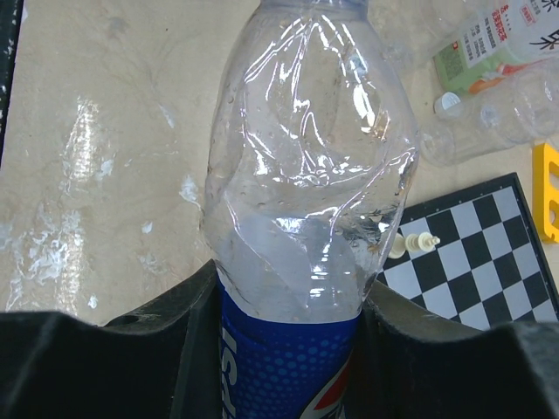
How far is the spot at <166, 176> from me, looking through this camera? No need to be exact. 12 inches
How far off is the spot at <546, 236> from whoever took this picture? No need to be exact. 17 inches
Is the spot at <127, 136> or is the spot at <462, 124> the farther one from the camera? the spot at <462, 124>
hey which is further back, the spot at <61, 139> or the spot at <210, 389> the spot at <61, 139>
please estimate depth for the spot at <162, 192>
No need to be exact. 12 inches
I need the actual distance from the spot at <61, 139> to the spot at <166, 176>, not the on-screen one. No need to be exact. 3 inches
